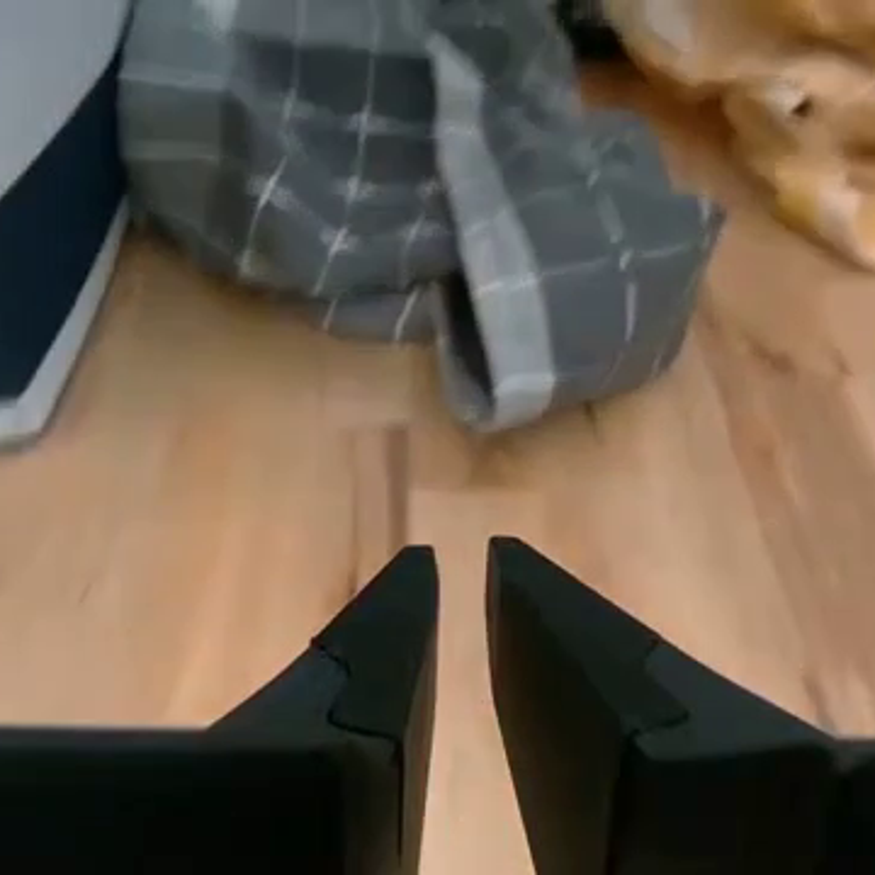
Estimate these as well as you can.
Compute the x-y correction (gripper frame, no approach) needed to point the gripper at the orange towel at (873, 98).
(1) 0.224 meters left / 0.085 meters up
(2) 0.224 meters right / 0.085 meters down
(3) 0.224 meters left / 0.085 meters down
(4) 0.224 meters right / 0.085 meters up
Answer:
4
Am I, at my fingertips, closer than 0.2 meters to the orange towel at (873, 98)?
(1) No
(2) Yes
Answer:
1
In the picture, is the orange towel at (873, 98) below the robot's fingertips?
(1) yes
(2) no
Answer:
2
